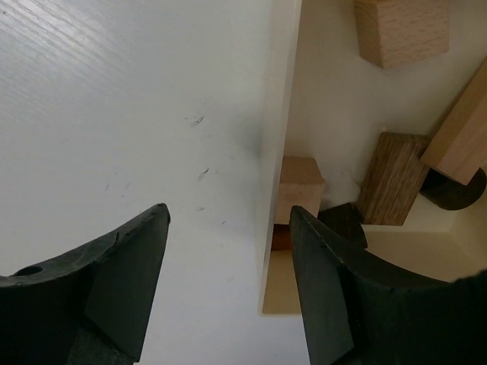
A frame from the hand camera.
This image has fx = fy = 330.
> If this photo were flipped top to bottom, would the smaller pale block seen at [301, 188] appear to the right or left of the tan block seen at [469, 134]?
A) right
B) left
B
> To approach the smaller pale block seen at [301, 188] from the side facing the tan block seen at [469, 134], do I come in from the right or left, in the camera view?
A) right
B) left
A
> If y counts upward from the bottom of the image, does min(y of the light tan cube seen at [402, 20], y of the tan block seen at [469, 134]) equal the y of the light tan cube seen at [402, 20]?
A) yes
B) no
B
